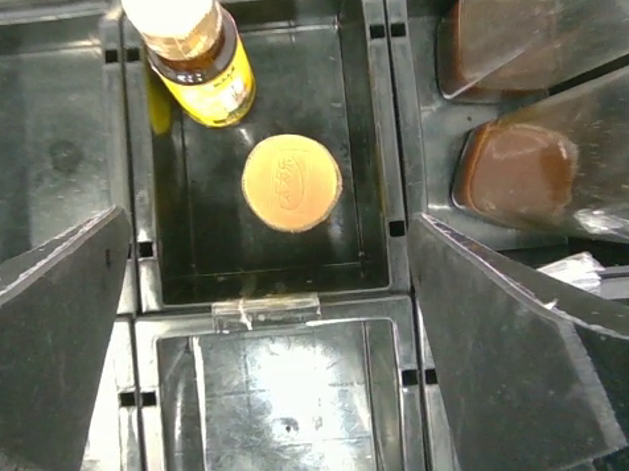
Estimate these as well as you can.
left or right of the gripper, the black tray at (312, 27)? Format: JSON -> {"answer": "right"}
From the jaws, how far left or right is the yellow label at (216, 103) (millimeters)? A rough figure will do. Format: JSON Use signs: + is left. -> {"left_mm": 23}
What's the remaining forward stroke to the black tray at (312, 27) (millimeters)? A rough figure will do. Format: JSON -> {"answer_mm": 180}
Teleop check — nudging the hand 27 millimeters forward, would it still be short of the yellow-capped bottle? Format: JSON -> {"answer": true}
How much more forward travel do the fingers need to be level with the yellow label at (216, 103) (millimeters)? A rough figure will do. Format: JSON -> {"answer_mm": 95}
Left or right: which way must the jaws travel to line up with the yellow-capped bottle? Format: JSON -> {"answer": "left"}
